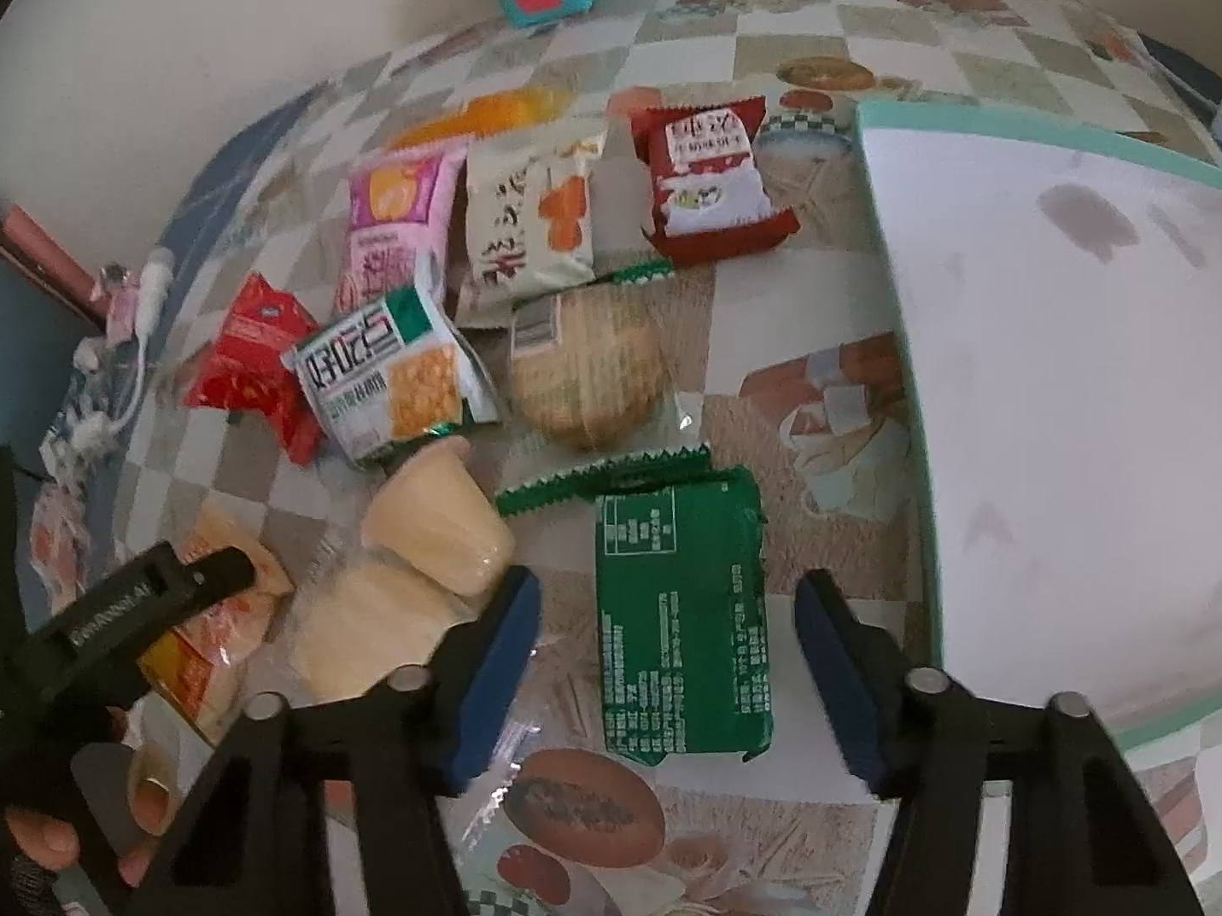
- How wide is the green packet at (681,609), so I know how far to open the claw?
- 41 mm
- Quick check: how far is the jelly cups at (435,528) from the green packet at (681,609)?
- 73 mm
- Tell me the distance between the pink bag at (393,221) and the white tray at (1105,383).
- 276 mm
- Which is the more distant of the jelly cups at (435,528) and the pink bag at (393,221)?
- the pink bag
